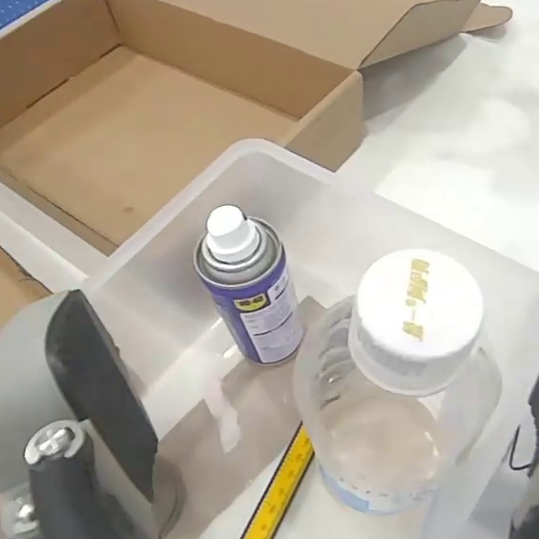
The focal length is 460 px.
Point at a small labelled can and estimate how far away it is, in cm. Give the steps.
Position in the image: (239, 255)
Edge pixels: (215, 301), (286, 266)
Span in the image = √((286 - 215)² + (301 - 266)²) = 79 px
Physical span ≈ 3.8 cm
Depth = focal length × physical span / span in the image = 460 × 3.8 / 79 = 22.1 cm
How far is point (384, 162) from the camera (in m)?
0.381
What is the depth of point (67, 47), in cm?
44.8
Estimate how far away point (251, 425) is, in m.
0.274
